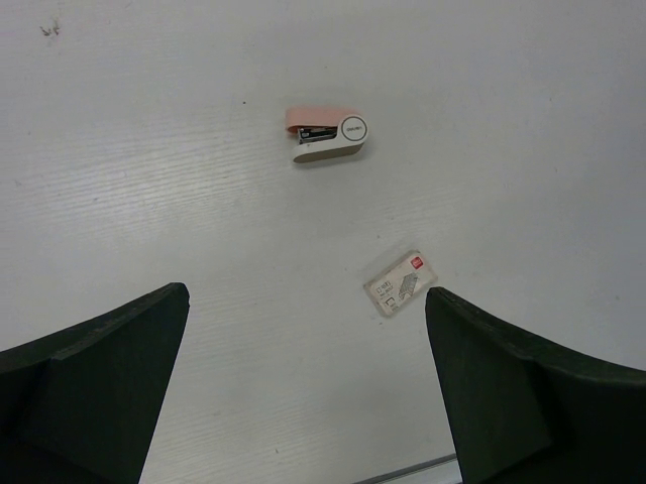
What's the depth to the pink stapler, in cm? 31.9 cm
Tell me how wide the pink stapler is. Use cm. 4.0 cm
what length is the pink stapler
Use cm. 5.7 cm
